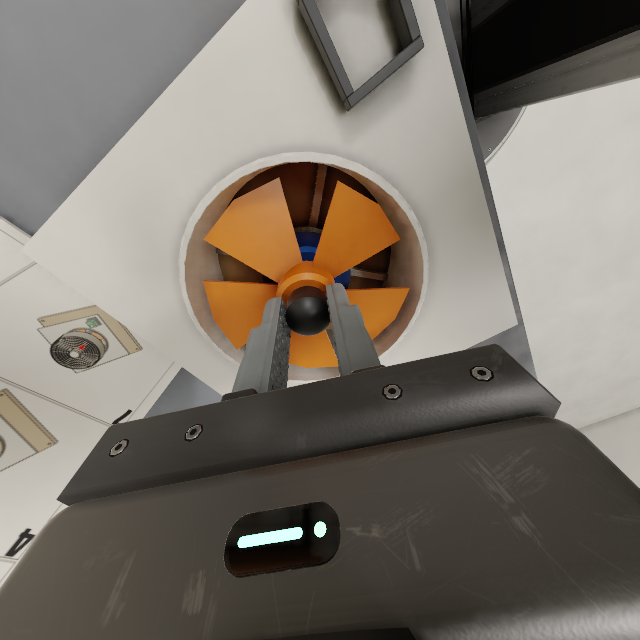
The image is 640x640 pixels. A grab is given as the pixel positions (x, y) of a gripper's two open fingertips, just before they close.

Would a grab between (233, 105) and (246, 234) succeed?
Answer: Yes

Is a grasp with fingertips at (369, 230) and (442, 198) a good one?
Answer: No

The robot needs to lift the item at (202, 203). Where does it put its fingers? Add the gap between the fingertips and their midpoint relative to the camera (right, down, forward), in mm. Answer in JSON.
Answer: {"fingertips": [[277, 113], [321, 201]], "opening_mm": 42, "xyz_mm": [-9, -80, 125]}

